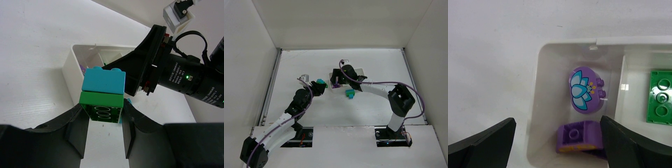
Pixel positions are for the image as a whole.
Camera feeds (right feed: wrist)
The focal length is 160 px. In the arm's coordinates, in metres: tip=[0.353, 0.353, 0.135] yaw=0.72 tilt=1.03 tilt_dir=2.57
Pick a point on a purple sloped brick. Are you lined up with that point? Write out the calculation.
Purple sloped brick: pixel (578, 137)
Going straight down, the gripper lands at: (589, 118)
Offset right in the picture ≈ -0.002 m
Offset up in the picture ≈ -0.024 m
Picture right, in the arm's axes = (cos(yaw), sin(yaw)) = (cos(0.72), sin(0.72)) = (0.752, 0.659)
Picture up, in the arm's axes = (-sin(yaw), cos(yaw)) = (-0.659, 0.752)
Move = offset right × picture right + offset up × picture up = -0.002 × (0.752, 0.659) + (-0.024) × (-0.659, 0.752) = (0.014, -0.019) m
Target = tip + move = (0.353, 0.353) + (0.014, -0.019) = (0.367, 0.334) m
Distance to move = √(0.014² + (-0.019)²) = 0.024 m
Lined up (within 0.02 m)? 0.024 ≥ 0.02, so no
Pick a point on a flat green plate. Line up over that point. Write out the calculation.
Flat green plate: pixel (664, 96)
Going straight down, the gripper lands at: (589, 118)
Offset right in the picture ≈ 0.096 m
Offset up in the picture ≈ 0.025 m
Picture right, in the arm's axes = (cos(yaw), sin(yaw)) = (cos(0.72), sin(0.72)) = (0.752, 0.659)
Picture up, in the arm's axes = (-sin(yaw), cos(yaw)) = (-0.659, 0.752)
Move = offset right × picture right + offset up × picture up = 0.096 × (0.752, 0.659) + 0.025 × (-0.659, 0.752) = (0.056, 0.082) m
Target = tip + move = (0.353, 0.353) + (0.056, 0.082) = (0.409, 0.435) m
Distance to move = √(0.056² + 0.082²) = 0.099 m
Lined up already (within 0.02 m)? 0.099 ≥ 0.02, so no
